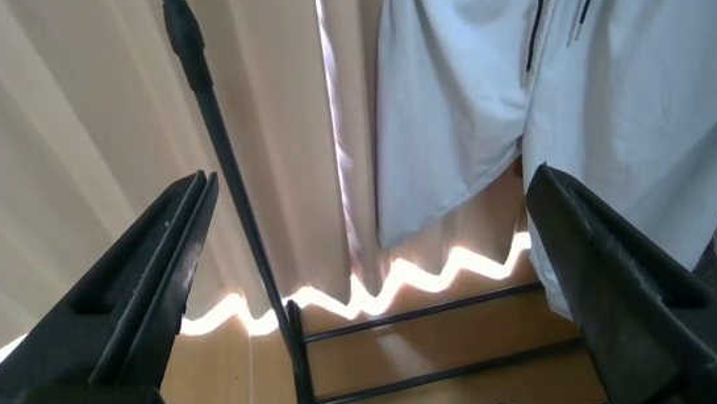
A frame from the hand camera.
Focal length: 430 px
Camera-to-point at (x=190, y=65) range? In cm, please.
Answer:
45.6
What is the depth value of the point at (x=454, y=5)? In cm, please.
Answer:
57.1
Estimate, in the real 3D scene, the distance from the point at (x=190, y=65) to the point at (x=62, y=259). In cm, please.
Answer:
69.0
